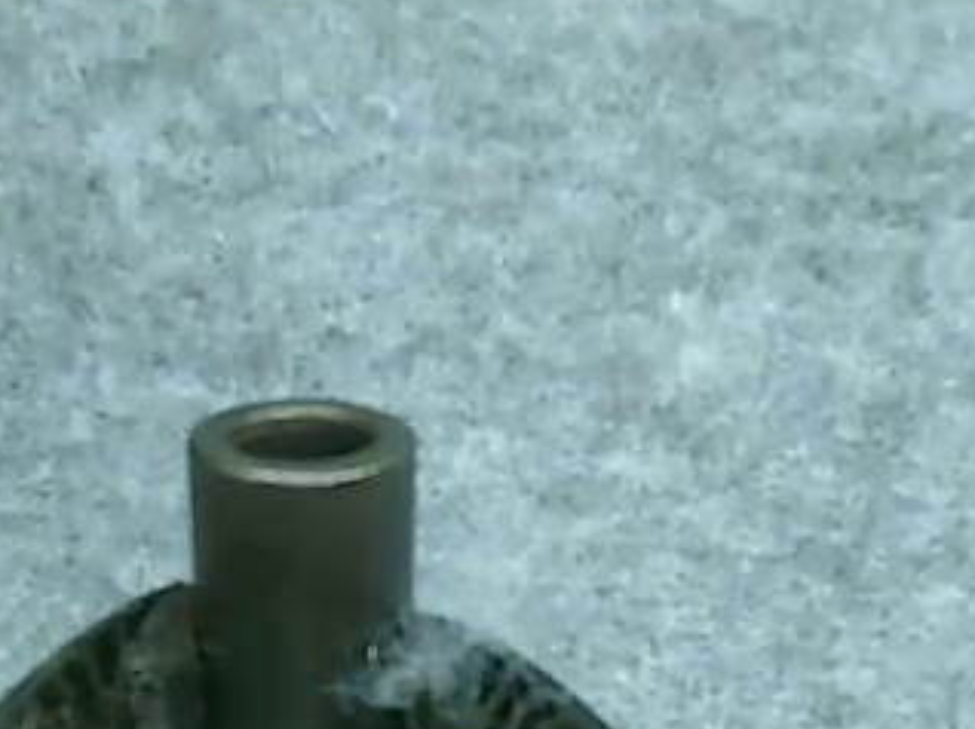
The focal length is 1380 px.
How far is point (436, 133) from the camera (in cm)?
16.4
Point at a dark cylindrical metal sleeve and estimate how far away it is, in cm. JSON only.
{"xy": [305, 485], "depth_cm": 10.2}
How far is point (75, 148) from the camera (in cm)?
16.3
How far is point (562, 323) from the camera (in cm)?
16.2
